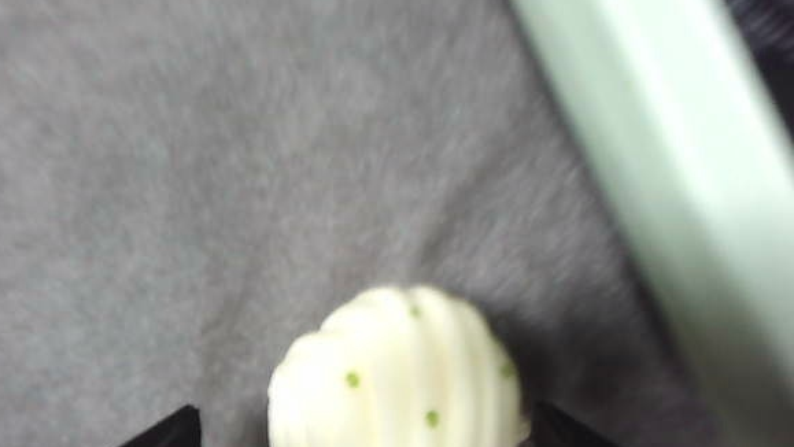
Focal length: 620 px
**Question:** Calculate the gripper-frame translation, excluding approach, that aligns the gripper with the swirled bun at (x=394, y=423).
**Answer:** 0.4 cm to the right and 0.5 cm up.

